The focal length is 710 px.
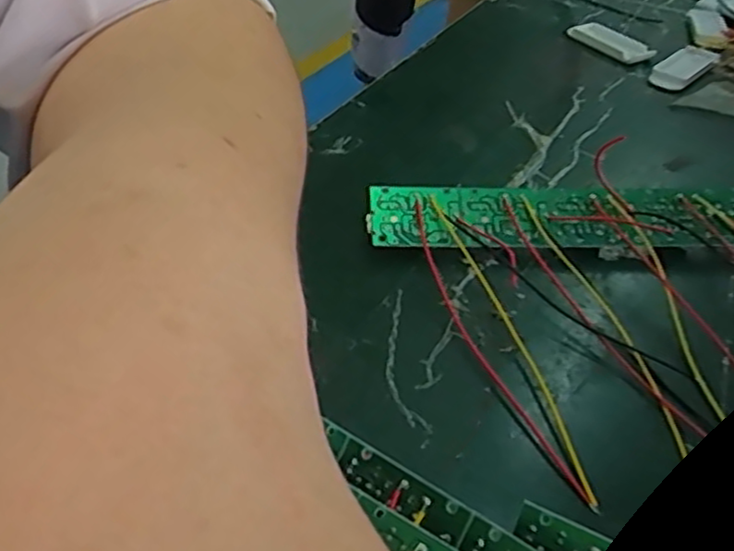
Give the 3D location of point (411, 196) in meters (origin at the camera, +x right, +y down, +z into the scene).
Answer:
(0.017, -0.030, 0.273)

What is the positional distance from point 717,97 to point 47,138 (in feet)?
1.154

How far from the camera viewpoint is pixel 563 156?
1.109 feet

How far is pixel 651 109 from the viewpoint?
388 mm

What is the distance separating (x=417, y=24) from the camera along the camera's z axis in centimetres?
74.7

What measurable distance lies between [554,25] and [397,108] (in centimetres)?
17.9

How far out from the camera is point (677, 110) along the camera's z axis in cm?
38.6

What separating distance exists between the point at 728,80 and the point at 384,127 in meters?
0.220

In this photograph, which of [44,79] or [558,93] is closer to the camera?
[44,79]

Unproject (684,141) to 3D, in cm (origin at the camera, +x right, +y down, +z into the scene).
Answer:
(16.1, -6.8, 36.5)

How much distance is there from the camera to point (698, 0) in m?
0.531

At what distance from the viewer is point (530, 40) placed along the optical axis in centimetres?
47.0

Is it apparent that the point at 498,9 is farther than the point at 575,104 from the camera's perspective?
Yes

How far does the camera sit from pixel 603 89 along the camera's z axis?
404mm

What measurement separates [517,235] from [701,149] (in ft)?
0.495

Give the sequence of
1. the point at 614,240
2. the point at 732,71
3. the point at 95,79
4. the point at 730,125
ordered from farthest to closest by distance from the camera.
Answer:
the point at 732,71 → the point at 730,125 → the point at 614,240 → the point at 95,79

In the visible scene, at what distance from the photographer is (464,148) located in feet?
1.121

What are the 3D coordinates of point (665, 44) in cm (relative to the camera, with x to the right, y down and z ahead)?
(18.6, -14.4, 44.9)

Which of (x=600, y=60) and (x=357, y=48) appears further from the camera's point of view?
(x=357, y=48)

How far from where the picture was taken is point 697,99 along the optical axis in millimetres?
394

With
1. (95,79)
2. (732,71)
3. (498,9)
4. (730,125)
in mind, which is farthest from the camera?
(498,9)

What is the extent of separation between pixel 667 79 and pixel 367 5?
15.57 inches
